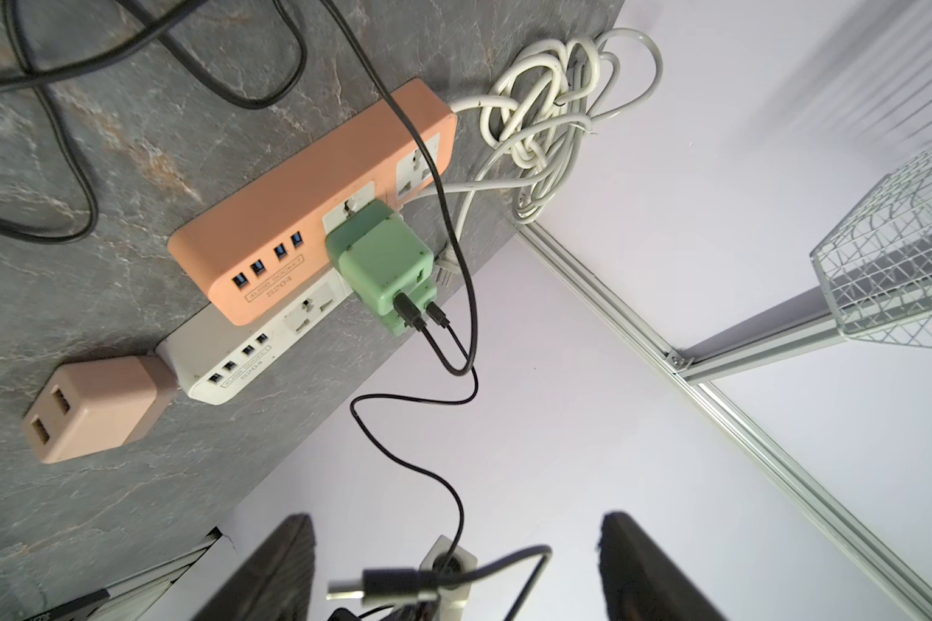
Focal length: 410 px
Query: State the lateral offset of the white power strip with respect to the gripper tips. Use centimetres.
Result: left 12.8cm
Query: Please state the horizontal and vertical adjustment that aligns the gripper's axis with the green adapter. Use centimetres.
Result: left 3.6cm, then up 1.0cm
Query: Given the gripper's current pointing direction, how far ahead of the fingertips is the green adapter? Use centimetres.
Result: 14.2cm
